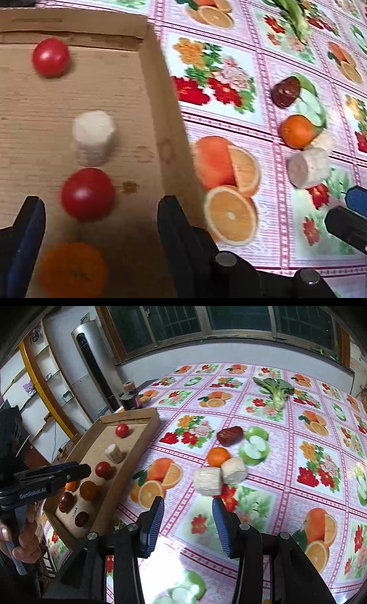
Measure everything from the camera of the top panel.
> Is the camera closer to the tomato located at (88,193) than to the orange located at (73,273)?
no
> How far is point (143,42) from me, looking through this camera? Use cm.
About 25.4 centimeters.
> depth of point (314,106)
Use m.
0.321 meters from the camera.
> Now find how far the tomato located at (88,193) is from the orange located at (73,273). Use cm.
About 4.6 centimeters apart.
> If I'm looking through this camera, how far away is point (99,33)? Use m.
Depth: 0.234 meters.
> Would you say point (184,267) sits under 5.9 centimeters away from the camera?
no
